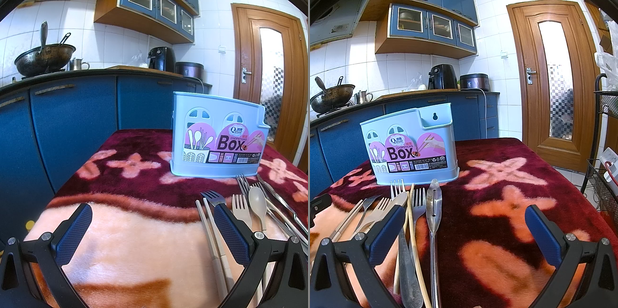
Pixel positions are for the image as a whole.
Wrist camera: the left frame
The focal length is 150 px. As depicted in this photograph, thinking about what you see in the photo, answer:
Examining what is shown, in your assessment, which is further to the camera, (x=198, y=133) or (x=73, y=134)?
(x=73, y=134)

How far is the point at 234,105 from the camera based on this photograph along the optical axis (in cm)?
19.6

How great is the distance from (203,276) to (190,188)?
13.5cm

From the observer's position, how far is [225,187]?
0.209 metres

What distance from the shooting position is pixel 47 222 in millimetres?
130

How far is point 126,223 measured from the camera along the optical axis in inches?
5.77

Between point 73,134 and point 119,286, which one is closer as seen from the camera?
point 119,286

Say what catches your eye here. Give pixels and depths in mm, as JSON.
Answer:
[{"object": "dark counter", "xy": [100, 72], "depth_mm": 494}]

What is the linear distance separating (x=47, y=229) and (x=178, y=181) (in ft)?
0.666

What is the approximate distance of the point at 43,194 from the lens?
0.446 metres

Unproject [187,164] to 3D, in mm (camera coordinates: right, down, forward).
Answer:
(57, 17, 248)

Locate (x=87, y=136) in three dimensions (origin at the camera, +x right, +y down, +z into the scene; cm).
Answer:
(-27.9, -7.4, 56.6)

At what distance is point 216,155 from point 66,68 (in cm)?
100.5

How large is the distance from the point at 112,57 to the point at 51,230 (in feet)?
4.211

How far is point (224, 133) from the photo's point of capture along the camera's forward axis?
0.215 m

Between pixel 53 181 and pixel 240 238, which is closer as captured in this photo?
pixel 240 238

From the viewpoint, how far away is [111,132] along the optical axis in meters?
0.662

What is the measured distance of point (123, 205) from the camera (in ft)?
0.560
